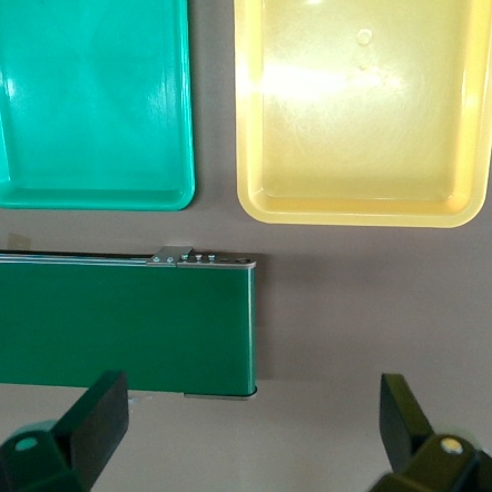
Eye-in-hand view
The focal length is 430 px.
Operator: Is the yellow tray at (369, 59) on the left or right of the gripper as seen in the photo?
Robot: Right
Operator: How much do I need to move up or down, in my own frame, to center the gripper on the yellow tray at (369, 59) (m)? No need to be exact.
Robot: Up 0.20 meters
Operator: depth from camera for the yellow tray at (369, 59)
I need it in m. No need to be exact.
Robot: 0.45 meters
